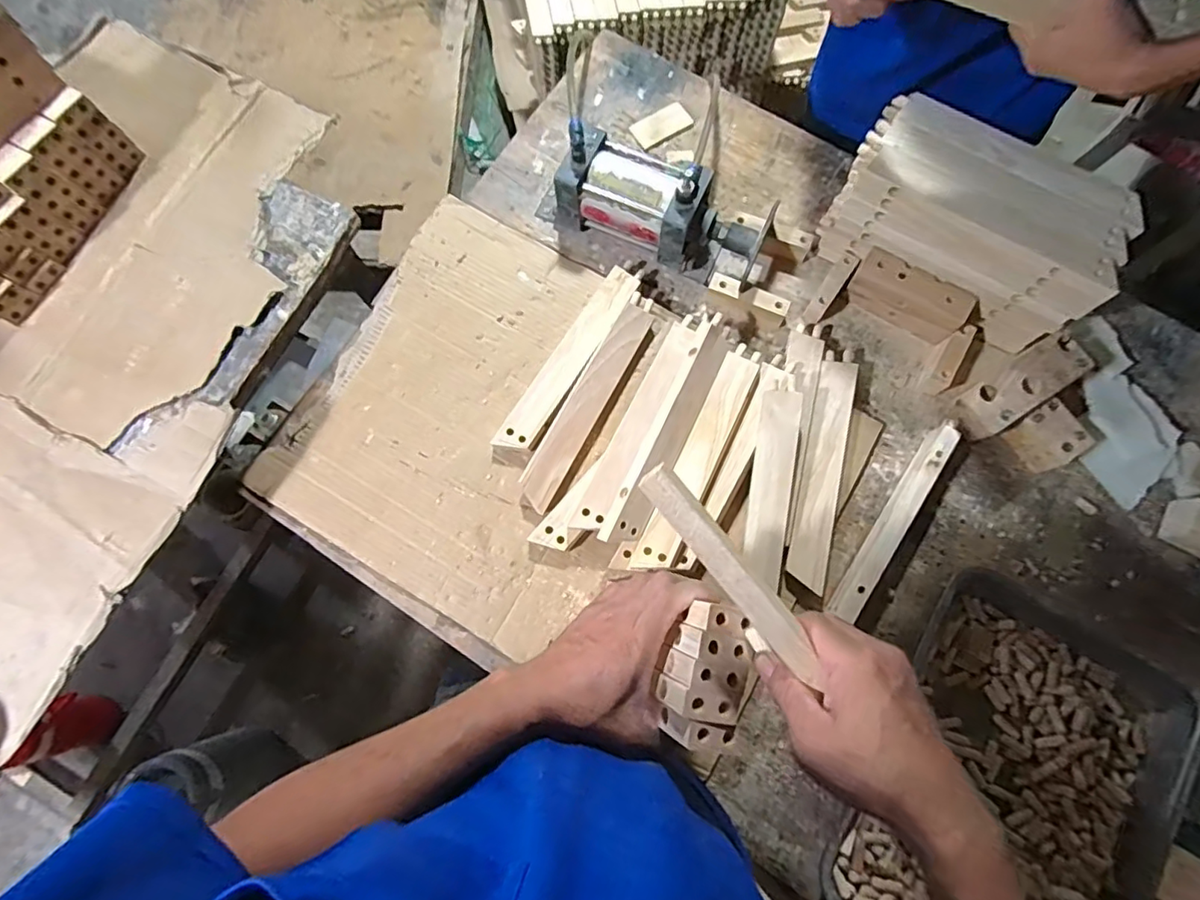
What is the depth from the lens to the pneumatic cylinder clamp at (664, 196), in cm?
74.5
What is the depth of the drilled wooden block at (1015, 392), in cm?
67.8
